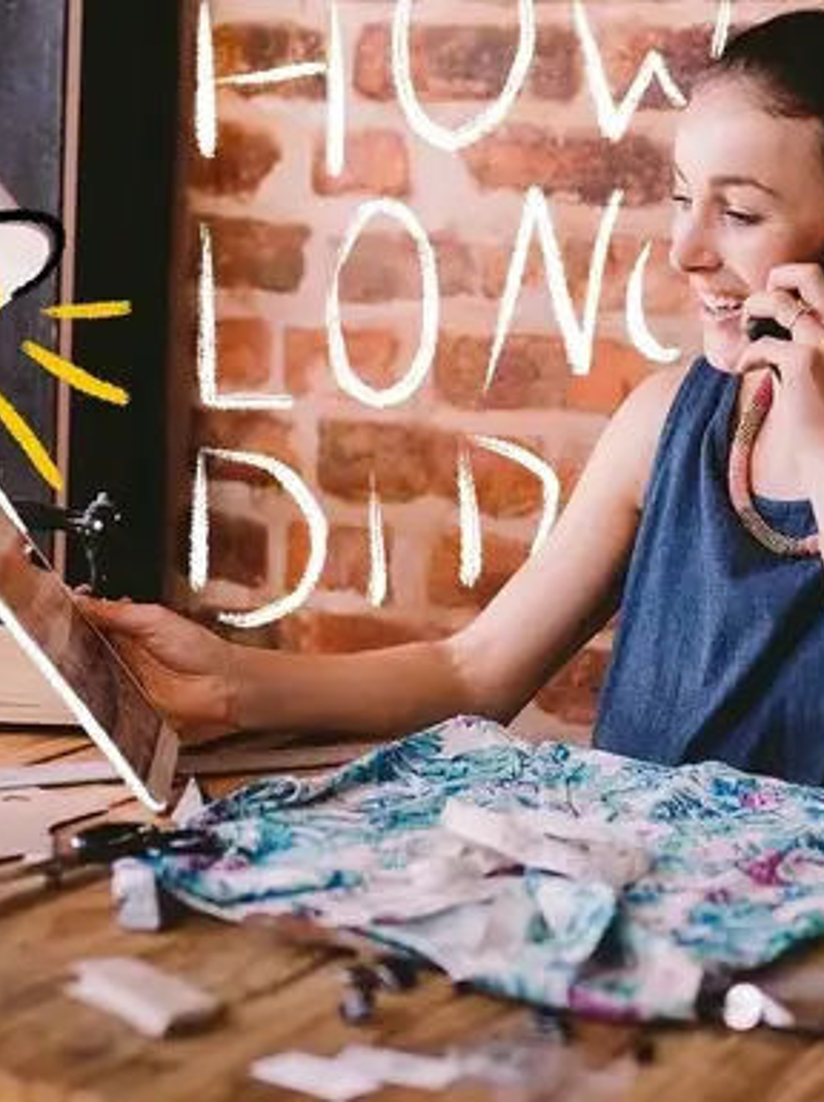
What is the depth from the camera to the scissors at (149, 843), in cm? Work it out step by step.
Opposite edges: (57, 850), (221, 839)
True size across the line of sight ≈ 10.9 cm
Size in pixels = sqrt((221 - 57)^2 + (850 - 839)^2) = 164 px
Focal length ≈ 2390 px
Distance = focal length * true size / size in pixels = 2390 * 10.9 / 164 = 158.8 cm
